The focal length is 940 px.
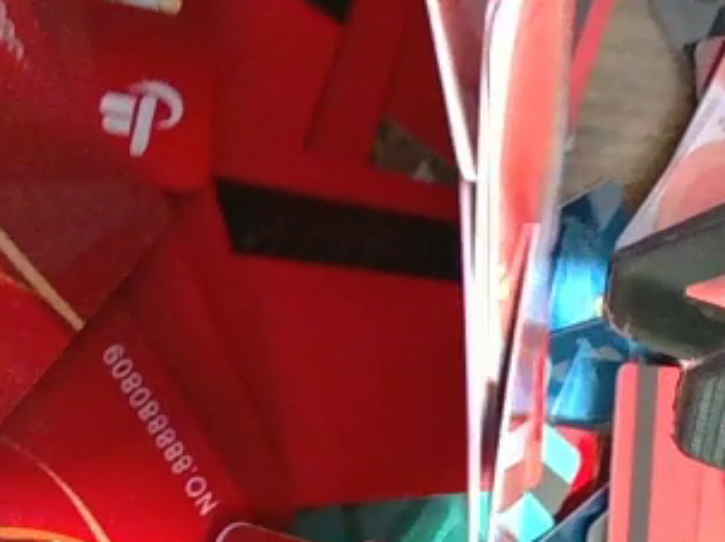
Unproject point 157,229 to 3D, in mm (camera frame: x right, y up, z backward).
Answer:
(-26, 5, -125)

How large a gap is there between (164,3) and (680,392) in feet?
0.286

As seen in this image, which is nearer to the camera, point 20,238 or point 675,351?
point 20,238

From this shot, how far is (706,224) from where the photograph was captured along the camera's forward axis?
0.163 metres

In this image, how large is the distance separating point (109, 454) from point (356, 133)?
0.061 metres

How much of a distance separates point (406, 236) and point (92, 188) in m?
0.054

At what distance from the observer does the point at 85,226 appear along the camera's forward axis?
0.119 meters

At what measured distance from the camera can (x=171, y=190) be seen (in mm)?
129

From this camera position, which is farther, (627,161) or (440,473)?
(627,161)

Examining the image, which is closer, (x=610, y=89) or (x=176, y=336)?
(x=176, y=336)

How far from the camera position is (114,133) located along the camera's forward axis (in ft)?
0.403

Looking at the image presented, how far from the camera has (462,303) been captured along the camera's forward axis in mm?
163

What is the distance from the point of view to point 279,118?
141mm

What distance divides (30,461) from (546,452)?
0.101 metres

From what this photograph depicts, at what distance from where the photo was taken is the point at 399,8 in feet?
0.512

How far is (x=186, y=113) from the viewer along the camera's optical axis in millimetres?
129

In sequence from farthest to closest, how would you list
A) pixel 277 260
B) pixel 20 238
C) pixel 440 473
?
pixel 440 473, pixel 277 260, pixel 20 238

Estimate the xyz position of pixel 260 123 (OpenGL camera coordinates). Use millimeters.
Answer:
(-14, 21, -139)

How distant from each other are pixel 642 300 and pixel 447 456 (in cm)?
4.5

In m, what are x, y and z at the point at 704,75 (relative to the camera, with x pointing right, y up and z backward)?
(0.081, 0.046, -0.218)

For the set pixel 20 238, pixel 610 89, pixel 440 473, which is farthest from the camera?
pixel 610 89

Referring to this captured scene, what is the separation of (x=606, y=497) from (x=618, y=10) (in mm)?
104

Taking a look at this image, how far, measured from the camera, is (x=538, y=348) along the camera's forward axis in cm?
17.5
